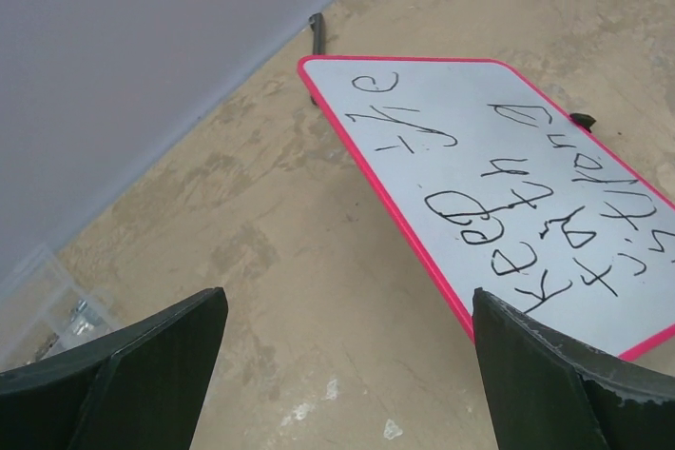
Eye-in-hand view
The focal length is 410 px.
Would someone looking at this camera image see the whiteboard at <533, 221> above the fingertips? yes
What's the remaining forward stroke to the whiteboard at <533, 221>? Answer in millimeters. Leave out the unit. 128
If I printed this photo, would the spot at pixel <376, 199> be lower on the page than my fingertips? no
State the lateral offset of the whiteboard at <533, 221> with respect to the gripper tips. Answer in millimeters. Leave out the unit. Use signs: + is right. +133
